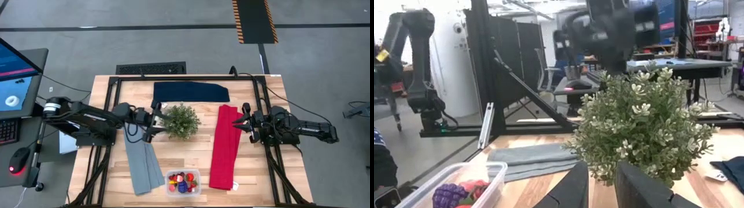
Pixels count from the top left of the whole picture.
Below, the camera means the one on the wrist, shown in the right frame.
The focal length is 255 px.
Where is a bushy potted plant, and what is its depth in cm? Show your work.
Pixel: (639, 126)
Edges: (592, 175), (686, 88)
Size in pixels = sqrt((686 - 592)^2 + (175 - 88)^2) = 128 px
Physical size: about 15.4 cm
Distance from the camera = focal length * physical size / size in pixels = 255 * 15.4 / 128 = 30.7 cm
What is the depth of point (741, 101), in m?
4.096
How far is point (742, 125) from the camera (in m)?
0.713
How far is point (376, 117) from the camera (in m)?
3.739
